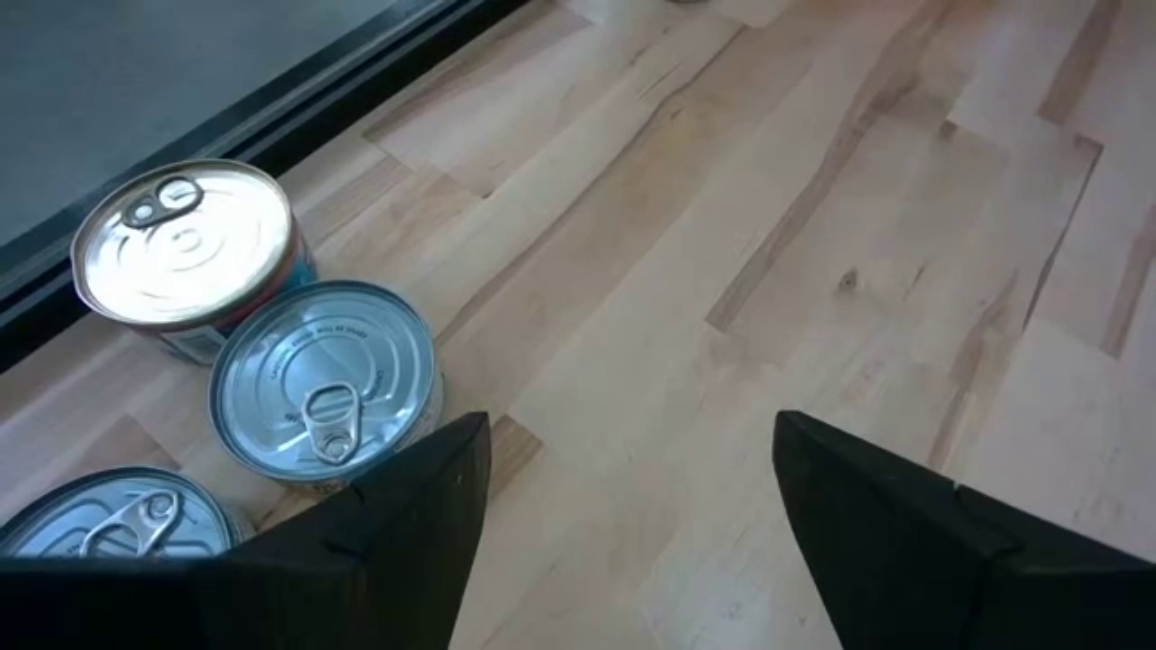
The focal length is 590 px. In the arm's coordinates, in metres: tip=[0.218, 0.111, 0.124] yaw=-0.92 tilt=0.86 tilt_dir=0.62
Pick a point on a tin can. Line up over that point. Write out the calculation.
Tin can: at (327, 398)
Spot straight below the gripper: (596, 550)
Error right in the picture ~ -0.104 m
Error up in the picture ~ 0.049 m
Picture right, in the arm's axes = (cos(yaw), sin(yaw)) = (cos(-0.92), sin(-0.92)) = (0.606, -0.796)
Picture up, in the arm's axes = (-sin(yaw), cos(yaw)) = (0.796, 0.606)
Move = error right * picture right + error up * picture up = -0.104 * (0.606, -0.796) + 0.049 * (0.796, 0.606) = (-0.024, 0.112) m
Goal = tip + move = (0.218, 0.111) + (-0.024, 0.112) = (0.194, 0.223) m
Length of the move = sqrt((-0.024)**2 + 0.112**2) = 0.115 m
Lined up before the move (within 0.02 m)? 0.115 >= 0.02, so no
